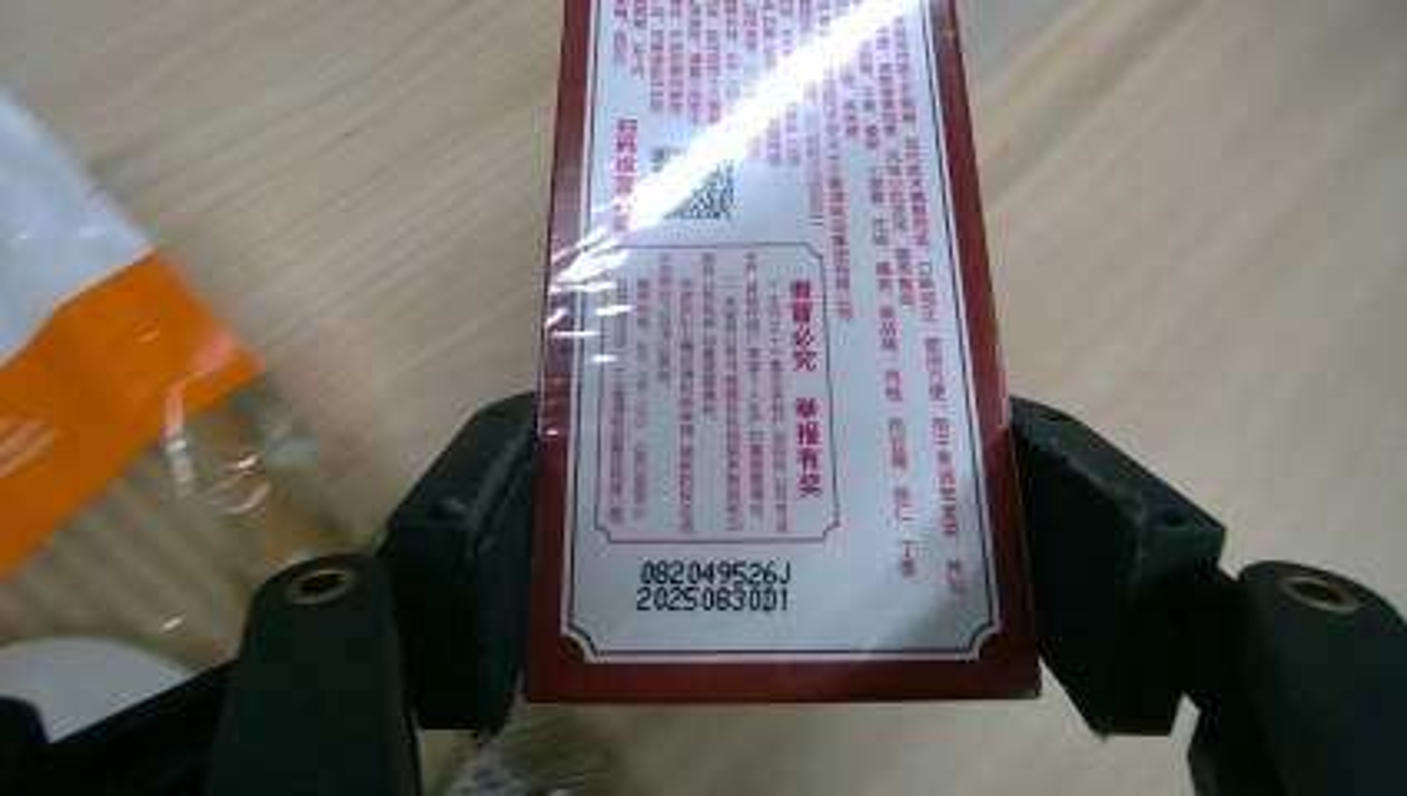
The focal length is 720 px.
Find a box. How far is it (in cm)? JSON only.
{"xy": [778, 562], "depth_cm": 8.4}
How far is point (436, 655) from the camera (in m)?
0.070
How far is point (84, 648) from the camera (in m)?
0.130
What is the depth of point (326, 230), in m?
0.200
